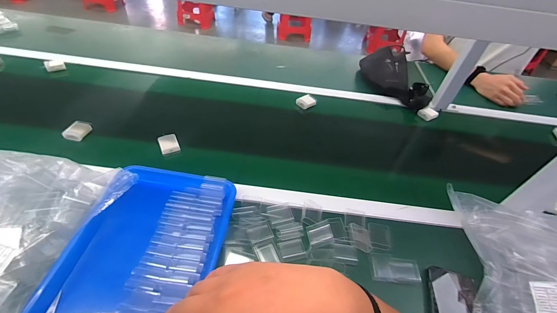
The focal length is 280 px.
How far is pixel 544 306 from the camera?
400mm

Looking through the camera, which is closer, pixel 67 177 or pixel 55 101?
pixel 67 177

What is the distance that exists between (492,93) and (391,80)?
395 millimetres

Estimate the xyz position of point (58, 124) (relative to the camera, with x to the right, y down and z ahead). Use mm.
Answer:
(-545, -79, 684)

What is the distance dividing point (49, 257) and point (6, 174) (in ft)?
0.526

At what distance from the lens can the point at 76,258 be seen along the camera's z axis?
0.460 meters

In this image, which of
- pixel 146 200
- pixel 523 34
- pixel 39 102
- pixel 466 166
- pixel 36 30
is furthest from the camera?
pixel 466 166

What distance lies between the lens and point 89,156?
0.616 metres

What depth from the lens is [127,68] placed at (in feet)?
2.906

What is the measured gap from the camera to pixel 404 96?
2.942ft

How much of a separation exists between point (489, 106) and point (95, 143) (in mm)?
1282

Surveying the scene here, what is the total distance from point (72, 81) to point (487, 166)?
6.328ft

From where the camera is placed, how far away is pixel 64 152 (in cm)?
60.5

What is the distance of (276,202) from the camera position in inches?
22.55

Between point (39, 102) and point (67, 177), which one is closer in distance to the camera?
point (67, 177)

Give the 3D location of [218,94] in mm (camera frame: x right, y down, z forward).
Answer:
(-179, -188, 830)

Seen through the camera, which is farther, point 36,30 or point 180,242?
point 36,30

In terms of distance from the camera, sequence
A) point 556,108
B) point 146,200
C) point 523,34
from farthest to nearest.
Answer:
point 556,108
point 146,200
point 523,34

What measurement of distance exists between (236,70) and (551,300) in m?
1.136

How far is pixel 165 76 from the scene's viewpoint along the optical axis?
0.865 m

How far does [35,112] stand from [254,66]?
75.8cm

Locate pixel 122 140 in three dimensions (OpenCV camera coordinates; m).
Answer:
(-0.383, -0.039, 0.677)

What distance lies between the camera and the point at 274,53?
1161mm
